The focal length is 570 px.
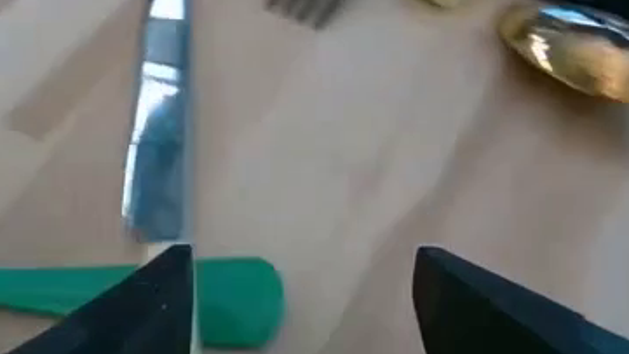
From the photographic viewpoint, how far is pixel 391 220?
0.16m

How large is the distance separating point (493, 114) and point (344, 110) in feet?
0.15

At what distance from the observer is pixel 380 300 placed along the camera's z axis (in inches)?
5.80

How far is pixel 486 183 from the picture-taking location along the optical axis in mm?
166

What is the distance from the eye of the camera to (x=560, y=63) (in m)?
0.17

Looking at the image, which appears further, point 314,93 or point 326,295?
point 314,93

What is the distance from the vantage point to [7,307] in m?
0.13

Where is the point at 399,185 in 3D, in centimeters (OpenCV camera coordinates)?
(2.3, 0.2, 16.3)

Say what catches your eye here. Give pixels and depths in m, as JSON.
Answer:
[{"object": "green strip", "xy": [23, 286], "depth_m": 0.134}]

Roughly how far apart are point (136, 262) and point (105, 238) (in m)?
0.01

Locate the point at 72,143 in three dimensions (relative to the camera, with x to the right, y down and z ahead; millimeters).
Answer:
(-71, -10, 157)

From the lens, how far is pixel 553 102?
0.18m

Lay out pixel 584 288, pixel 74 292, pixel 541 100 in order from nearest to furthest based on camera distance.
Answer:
pixel 74 292
pixel 584 288
pixel 541 100

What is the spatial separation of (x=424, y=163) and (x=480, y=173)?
0.02 meters

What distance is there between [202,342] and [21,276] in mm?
50

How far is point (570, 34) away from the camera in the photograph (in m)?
0.18

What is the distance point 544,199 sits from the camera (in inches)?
6.55

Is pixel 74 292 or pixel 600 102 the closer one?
pixel 74 292
